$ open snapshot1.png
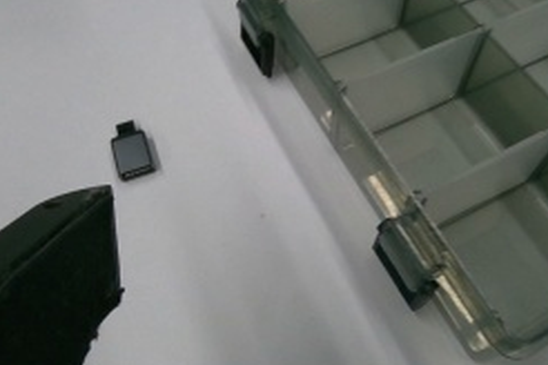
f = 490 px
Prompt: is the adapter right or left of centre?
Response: left

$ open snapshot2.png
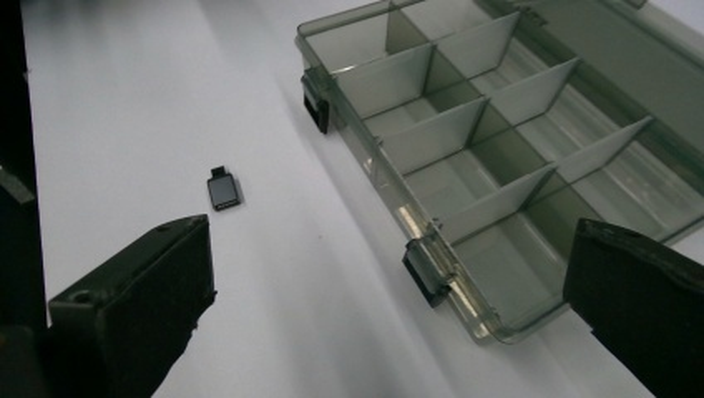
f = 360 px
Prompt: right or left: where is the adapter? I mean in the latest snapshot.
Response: left

